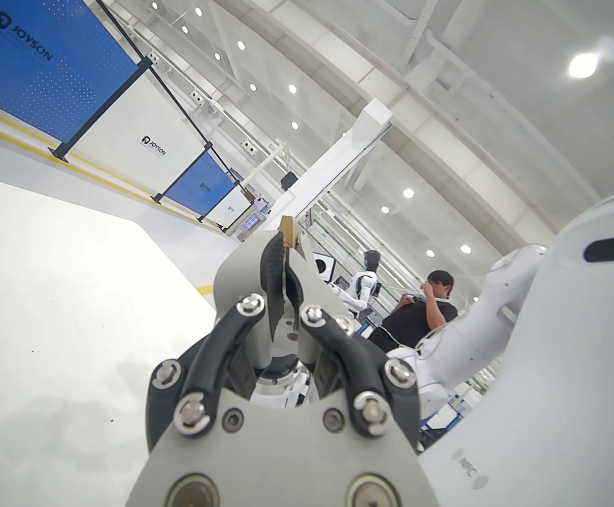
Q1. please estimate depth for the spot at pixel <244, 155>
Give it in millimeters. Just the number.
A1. 6103

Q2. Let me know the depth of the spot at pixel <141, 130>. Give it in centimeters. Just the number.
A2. 228.5

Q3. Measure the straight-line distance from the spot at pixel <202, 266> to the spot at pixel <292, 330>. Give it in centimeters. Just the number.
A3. 291.2

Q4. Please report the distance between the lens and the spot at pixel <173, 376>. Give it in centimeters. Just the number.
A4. 6.5

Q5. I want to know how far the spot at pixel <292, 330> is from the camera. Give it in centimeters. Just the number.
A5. 20.1

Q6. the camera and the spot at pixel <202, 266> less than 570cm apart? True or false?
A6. True.

